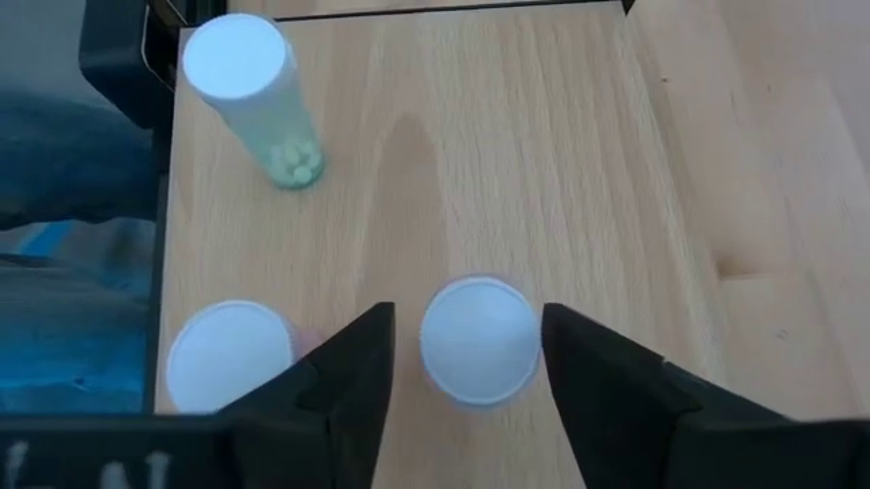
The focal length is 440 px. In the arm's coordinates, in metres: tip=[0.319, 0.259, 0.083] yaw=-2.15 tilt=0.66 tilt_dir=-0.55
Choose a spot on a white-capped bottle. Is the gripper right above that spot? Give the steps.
White-capped bottle: at (479, 338)
Spot straight below the gripper: (476, 317)
Error right in the picture ≈ -0.001 m
Error up in the picture ≈ -0.007 m
Picture right, in the arm's axes = (cos(yaw), sin(yaw)) = (cos(-2.15), sin(-2.15)) = (-0.547, -0.837)
Picture up, in the arm's axes = (-sin(yaw), cos(yaw)) = (0.837, -0.547)
Move = error right × picture right + error up × picture up = -0.001 × (-0.547, -0.837) + (-0.007) × (0.837, -0.547) = (-0.005, 0.005) m
Goal = tip + move = (0.319, 0.259) + (-0.005, 0.005) = (0.314, 0.264) m
Distance to move = √((-0.005)² + 0.005²) = 0.007 m
Lined up (within 0.02 m)? 0.007 < 0.02, so yes
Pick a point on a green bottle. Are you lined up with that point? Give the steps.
Green bottle: at (256, 93)
Spot straight below the gripper: (476, 317)
Error right in the picture ≈ -0.055 m
Error up in the picture ≈ 0.053 m
Picture right, in the arm's axes = (cos(yaw), sin(yaw)) = (cos(-2.15), sin(-2.15)) = (-0.547, -0.837)
Picture up, in the arm's axes = (-sin(yaw), cos(yaw)) = (0.837, -0.547)
Move = error right × picture right + error up × picture up = -0.055 × (-0.547, -0.837) + 0.053 × (0.837, -0.547) = (0.074, 0.017) m
Goal = tip + move = (0.319, 0.259) + (0.074, 0.017) = (0.393, 0.276) m
Distance to move = √(0.074² + 0.017²) = 0.076 m
Lined up (within 0.02 m)? 0.076 ≥ 0.02, so no
